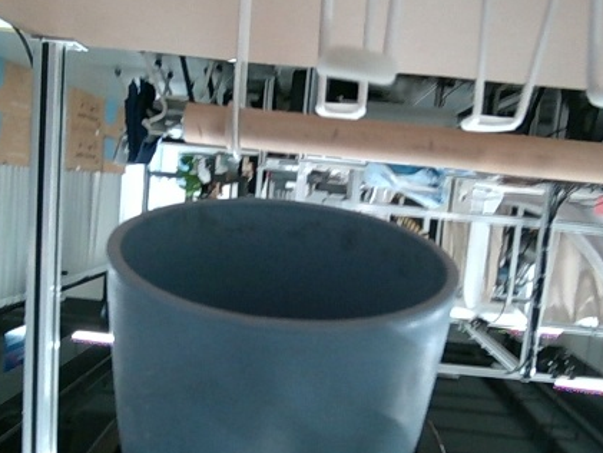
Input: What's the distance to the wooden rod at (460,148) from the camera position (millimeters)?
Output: 189
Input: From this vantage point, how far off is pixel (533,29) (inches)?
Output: 23.3
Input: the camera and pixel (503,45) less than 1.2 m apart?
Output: Yes
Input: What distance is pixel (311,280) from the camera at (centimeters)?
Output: 15.7
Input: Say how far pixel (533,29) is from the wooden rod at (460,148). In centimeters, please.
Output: 48.1
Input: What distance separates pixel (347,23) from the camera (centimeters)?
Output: 63.2
